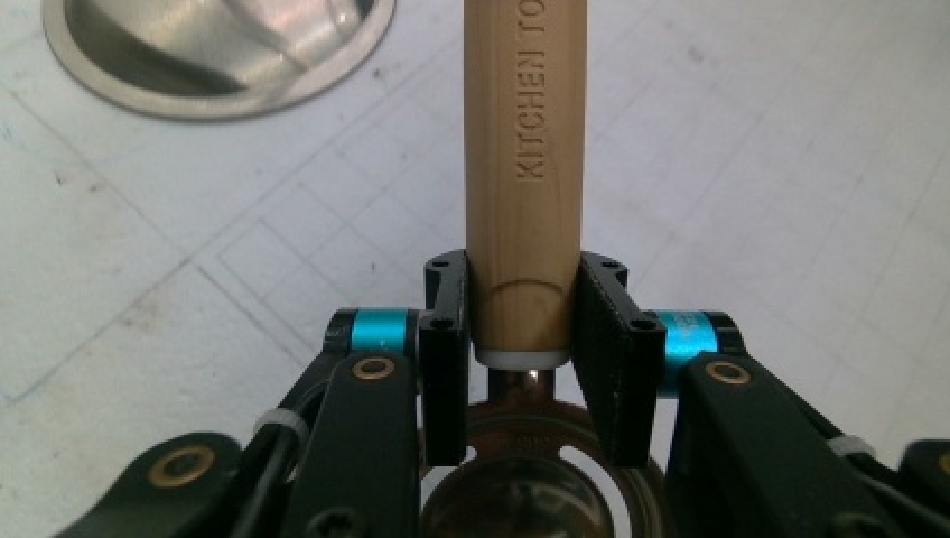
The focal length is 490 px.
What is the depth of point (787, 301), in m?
0.180
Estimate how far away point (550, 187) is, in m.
0.083
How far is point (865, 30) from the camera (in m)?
0.242
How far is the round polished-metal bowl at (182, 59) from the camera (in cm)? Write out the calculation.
Real size ≈ 12.0 cm
Opposite edges: (59, 59), (364, 59)
Size in the image = 364 - 59 = 305 px
Distance = focal length * real size / size in the image = 490 * 12.0 / 305 = 19.3 cm
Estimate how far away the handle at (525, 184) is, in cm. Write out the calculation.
Real size ≈ 2.0 cm
Opposite edges: (467, 184), (581, 184)
Size in the image = 581 - 467 = 114 px
Distance = focal length * real size / size in the image = 490 * 2.0 / 114 = 8.6 cm
